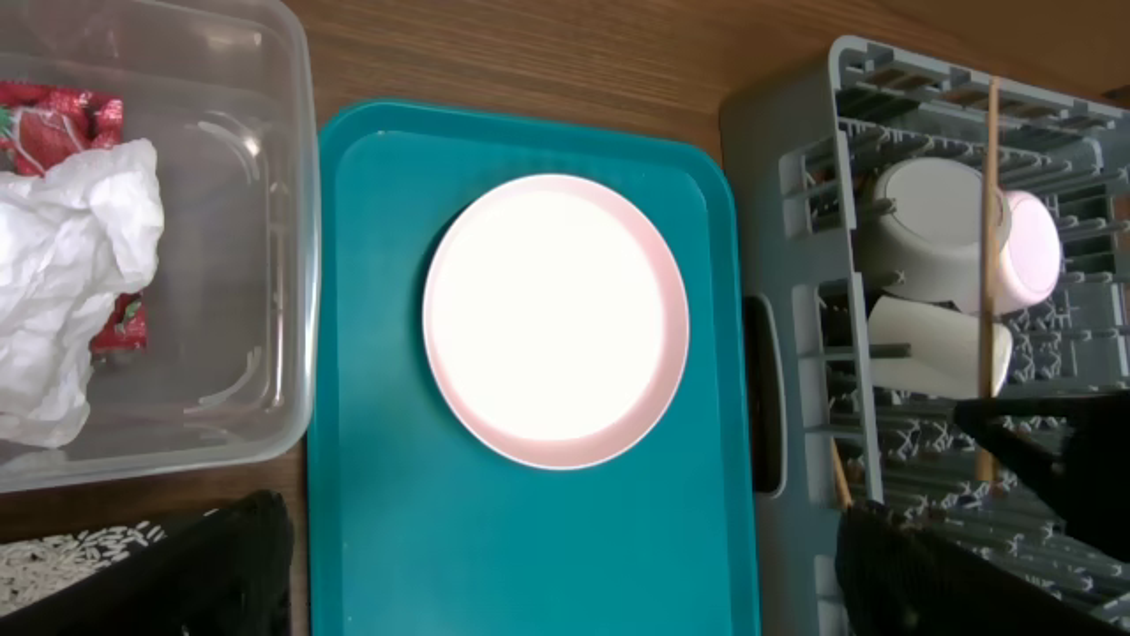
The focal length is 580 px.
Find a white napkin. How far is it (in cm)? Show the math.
Pixel: (62, 265)
Opposite edges: (82, 152), (82, 426)
Size in the image = 426 - 152 = 274 px
True size ≈ 10.4 cm
Depth = focal length * true size / size in the image = 580 * 10.4 / 274 = 22.0 cm
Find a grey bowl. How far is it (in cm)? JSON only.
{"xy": [936, 219], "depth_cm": 41.7}
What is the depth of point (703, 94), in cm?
46.5
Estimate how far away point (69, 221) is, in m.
0.229
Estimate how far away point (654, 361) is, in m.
0.405
